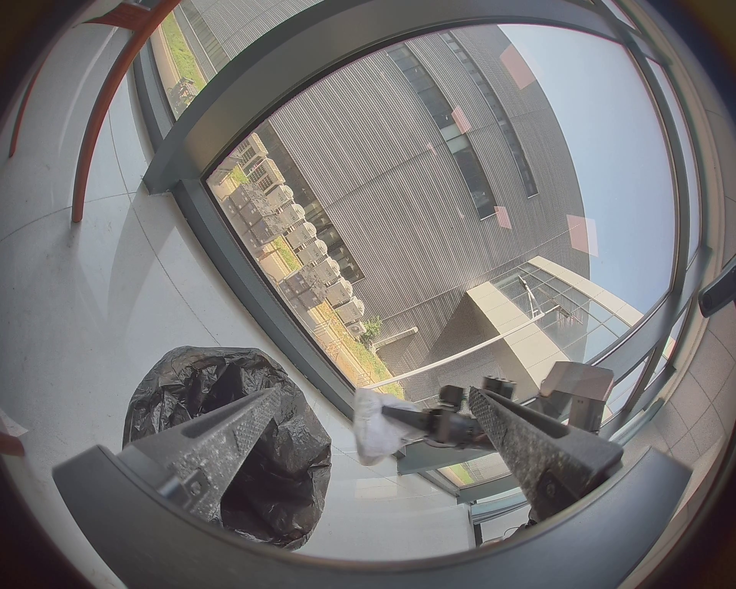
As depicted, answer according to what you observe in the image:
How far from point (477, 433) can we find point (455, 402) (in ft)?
0.20

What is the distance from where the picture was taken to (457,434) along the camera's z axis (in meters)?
0.24

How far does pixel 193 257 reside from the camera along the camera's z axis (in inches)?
16.03

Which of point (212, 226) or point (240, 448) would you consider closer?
point (240, 448)

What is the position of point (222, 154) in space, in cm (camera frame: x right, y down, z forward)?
(-40.2, -38.8, 39.9)

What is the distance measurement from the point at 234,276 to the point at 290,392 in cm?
38.2

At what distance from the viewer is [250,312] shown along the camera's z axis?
20.40 inches

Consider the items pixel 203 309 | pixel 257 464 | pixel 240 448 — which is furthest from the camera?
pixel 203 309

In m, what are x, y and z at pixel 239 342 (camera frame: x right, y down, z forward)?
(-0.332, 0.123, 0.453)

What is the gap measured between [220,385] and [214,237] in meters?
0.44

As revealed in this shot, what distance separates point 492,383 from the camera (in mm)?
263

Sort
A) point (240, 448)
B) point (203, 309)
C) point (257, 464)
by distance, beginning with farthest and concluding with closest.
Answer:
point (203, 309), point (257, 464), point (240, 448)

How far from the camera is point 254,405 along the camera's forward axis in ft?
0.21

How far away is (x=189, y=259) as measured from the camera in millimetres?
393

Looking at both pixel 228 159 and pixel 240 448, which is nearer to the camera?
pixel 240 448

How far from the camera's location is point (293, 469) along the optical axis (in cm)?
19.5

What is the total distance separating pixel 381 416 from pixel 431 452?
0.85 metres

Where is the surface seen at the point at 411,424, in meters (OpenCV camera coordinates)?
(0.065, 0.195, 0.264)

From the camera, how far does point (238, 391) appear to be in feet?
0.64

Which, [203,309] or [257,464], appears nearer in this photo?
[257,464]

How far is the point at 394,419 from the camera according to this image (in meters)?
0.27

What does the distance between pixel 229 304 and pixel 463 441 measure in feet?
1.96

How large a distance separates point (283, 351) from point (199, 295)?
0.944 ft
